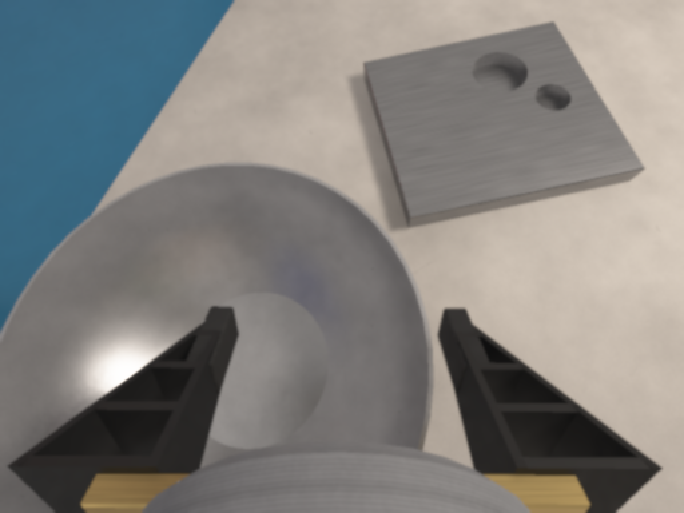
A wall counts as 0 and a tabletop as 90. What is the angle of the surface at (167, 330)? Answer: 54°
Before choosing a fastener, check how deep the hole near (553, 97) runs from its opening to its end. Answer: 9 millimetres
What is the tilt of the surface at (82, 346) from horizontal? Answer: 57°
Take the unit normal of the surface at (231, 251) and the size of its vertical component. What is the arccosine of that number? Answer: 42°
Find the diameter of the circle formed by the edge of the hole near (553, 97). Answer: 23 millimetres
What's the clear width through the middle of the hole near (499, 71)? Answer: 38 millimetres
